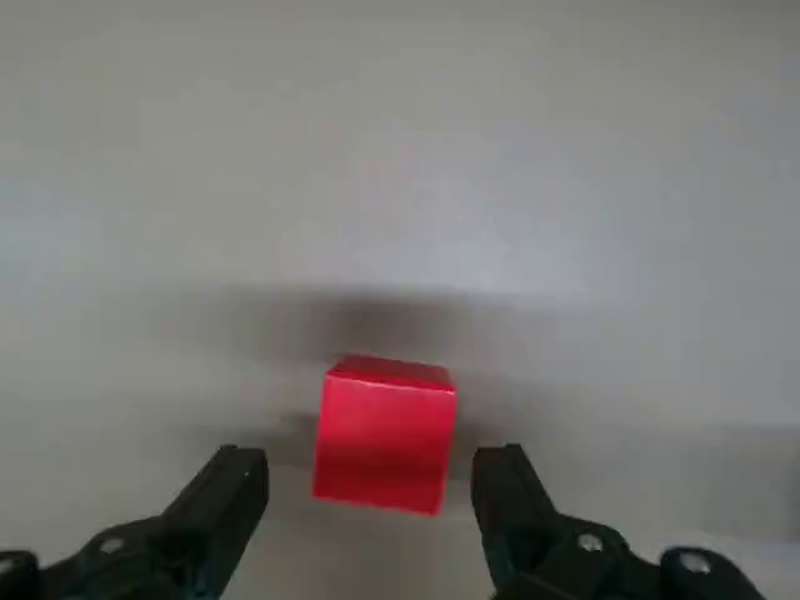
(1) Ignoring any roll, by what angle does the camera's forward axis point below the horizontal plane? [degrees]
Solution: 88
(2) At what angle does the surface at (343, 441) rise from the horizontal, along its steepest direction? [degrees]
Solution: 1
